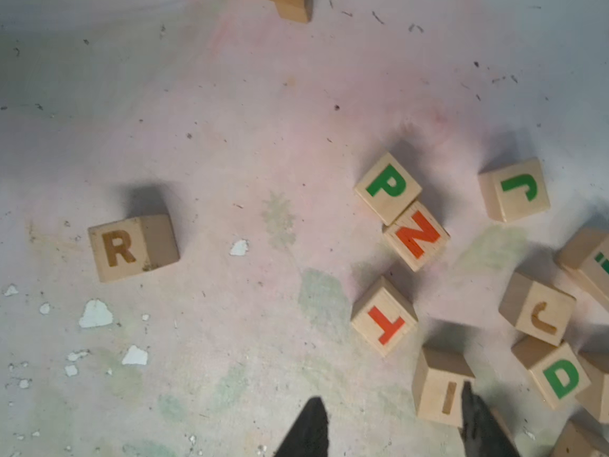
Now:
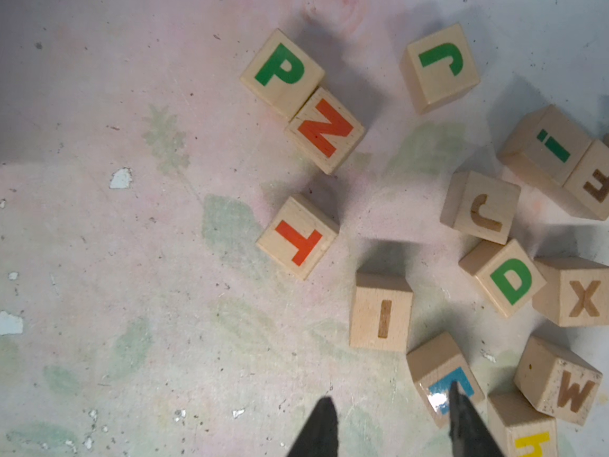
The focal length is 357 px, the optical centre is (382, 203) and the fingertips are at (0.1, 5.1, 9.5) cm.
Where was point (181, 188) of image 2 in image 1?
[286, 260]
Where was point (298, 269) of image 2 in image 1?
[382, 347]
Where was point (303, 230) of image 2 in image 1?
[390, 315]
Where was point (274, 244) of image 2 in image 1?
[365, 325]
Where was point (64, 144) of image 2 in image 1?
[198, 216]
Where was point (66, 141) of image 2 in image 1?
[201, 213]
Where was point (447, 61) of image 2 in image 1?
[523, 189]
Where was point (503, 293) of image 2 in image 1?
[552, 387]
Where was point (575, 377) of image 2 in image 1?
out of view
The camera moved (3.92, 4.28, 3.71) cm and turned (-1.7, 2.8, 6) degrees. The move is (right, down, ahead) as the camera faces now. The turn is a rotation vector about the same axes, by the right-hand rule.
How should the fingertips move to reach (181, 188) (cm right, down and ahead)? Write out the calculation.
Match in image 1: (286, 260)
Lens distortion: small
Corrected for the turn = (286, 260) rotated by (1.7, -2.8, -6) degrees = (274, 261)
Shift in x = 274 − 181 = 93 px
Pixels from centre = 274 − 382 = -108 px
Depth = (focal length × move right − pixels from centre × move ahead) / shift = (357 × 3.92 − (-108) × 3.71) / 93 = (1399.44 − (-400.68)) / 93 = 1800.12 / 93 = 19.4 cm
Right of the camera = (x − centre x) × depth / focal length = (181 − 382) × 19.4 / 357 = -10.9 cm
Down from the camera = (y − centre y) × depth / focal length = (188 − 203) × 19.4 / 357 = -0.8 cm
From the fingertips = (right, down, depth) − fingertips = (-10.9, -0.8, 19.4) − (0.1, 5.1, 9.5) = (-11.0, -5.9, 9.9) cm
Is that point where the fingertips would close? no
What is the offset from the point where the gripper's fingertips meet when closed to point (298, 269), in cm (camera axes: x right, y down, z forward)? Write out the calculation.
Match in image 1: (382, 347)
Lens distortion: small
Corrected for the turn = (382, 347) rotated by (1.7, -2.8, -6) degrees = (379, 335)
Shift in x = 379 − 298 = 81 px
Pixels from centre = 379 − 382 = -3 px
Depth = (focal length × move right − pixels from centre × move ahead) / shift = (357 × 3.92 − (-3) × 3.71) / 81 = (1399.44 − (-11.13)) / 81 = 1410.57 / 81 = 17.4 cm
Right of the camera ≈ -4.1 cm
Down from the camera ≈ 3.0 cm
From the fingertips = (right, down, depth) − fingertips = (-4.1, 3.0, 17.4) − (0.1, 5.1, 9.5) = (-4.2, -2.1, 7.9) cm
Is that point where the fingertips would close? no
